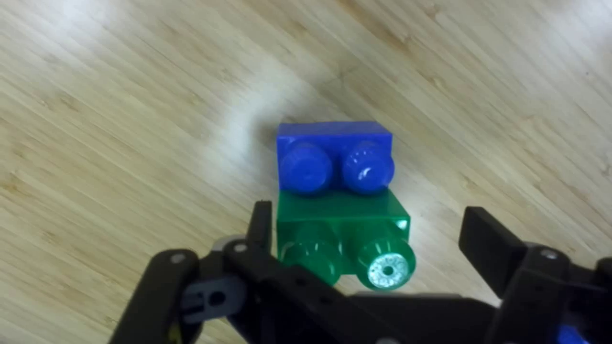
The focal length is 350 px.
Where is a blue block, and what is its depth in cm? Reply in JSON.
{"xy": [334, 153], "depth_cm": 17.6}
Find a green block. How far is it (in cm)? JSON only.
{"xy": [343, 230], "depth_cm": 15.6}
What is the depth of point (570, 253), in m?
0.251
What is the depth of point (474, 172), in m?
0.230
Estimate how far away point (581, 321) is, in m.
0.116
